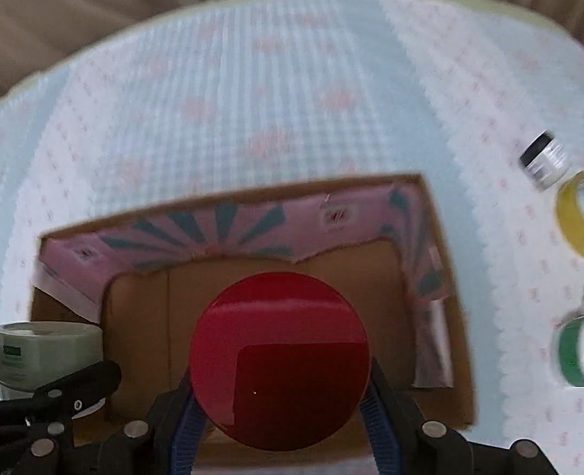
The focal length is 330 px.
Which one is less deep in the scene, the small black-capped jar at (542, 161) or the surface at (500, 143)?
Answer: The nearer one is the small black-capped jar at (542, 161).
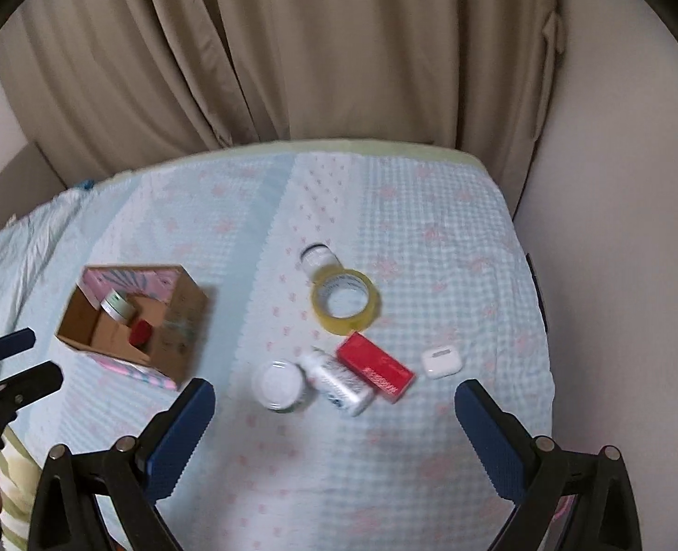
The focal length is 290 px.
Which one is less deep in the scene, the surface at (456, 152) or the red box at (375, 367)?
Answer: The nearer one is the red box at (375, 367).
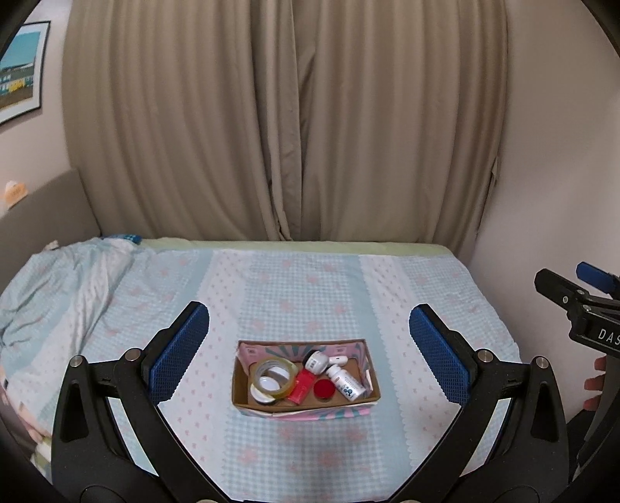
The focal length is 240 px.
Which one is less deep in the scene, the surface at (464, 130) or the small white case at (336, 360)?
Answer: The nearer one is the small white case at (336, 360).
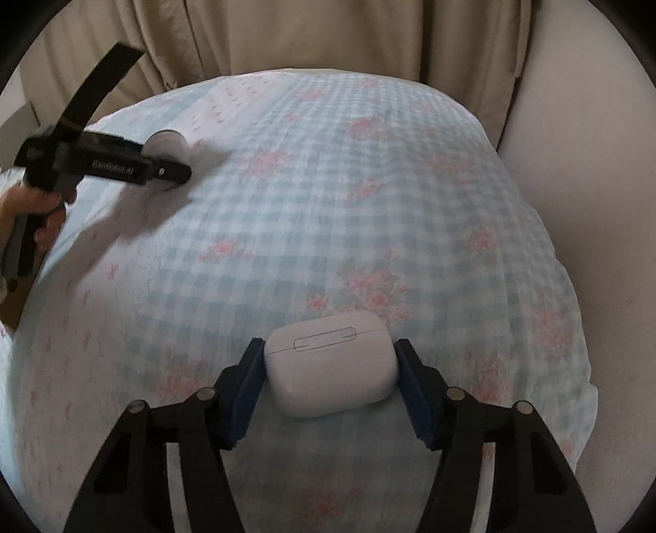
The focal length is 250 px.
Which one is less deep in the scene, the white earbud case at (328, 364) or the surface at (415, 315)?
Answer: The nearer one is the white earbud case at (328, 364).
